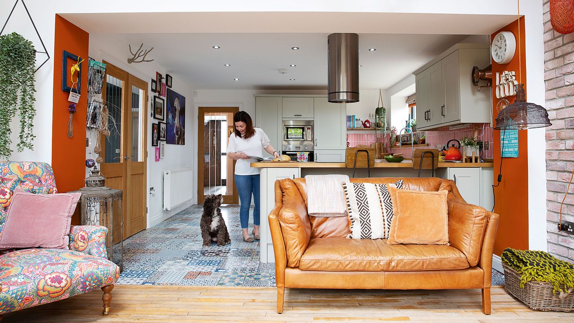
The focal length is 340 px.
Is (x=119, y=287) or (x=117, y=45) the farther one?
(x=117, y=45)

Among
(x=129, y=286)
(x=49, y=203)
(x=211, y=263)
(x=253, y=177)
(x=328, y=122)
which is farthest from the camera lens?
(x=328, y=122)

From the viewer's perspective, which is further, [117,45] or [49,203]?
[117,45]

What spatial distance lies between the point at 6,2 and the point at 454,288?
12.3 feet

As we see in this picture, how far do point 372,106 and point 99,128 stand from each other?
5.14 meters

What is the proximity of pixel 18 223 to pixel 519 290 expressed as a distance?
10.6ft

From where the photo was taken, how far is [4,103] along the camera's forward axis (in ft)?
7.38

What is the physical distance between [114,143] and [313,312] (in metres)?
2.90

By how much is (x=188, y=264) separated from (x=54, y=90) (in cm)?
179

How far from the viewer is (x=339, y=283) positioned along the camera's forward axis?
81.4 inches

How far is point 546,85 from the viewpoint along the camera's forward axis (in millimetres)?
2564

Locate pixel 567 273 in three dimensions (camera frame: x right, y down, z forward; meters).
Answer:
(1.74, 0.70, 2.09)

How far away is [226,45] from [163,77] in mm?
1570

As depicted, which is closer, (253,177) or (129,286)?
(129,286)

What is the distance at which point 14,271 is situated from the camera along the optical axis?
1688 mm

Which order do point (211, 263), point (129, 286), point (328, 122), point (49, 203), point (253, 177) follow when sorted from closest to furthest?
1. point (49, 203)
2. point (129, 286)
3. point (211, 263)
4. point (253, 177)
5. point (328, 122)

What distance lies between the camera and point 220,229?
3680 millimetres

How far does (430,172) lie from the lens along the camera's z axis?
3.44 m

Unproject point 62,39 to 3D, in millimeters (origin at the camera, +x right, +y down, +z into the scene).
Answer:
(-1758, -957, 2637)

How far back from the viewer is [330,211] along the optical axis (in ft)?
8.27

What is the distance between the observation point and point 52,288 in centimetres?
172

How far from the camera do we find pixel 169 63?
16.5 feet

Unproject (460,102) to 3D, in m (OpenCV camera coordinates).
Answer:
(1.76, -0.60, 3.42)
